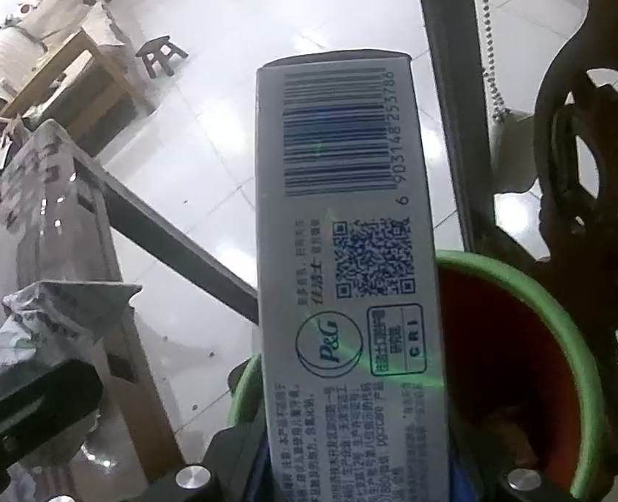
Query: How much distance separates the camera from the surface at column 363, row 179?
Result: In this image, the depth of the surface at column 363, row 179 is roughly 9.0 cm.
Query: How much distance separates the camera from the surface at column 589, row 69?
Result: In this image, the depth of the surface at column 589, row 69 is roughly 22.0 cm.
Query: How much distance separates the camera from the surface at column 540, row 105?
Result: In this image, the depth of the surface at column 540, row 105 is roughly 28.2 cm.
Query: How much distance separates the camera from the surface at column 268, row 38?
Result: In this image, the depth of the surface at column 268, row 38 is roughly 199.1 cm.
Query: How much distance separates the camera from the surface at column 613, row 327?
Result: In this image, the depth of the surface at column 613, row 327 is roughly 31.5 cm.
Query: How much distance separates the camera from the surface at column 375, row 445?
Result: In this image, the depth of the surface at column 375, row 445 is roughly 8.0 cm.
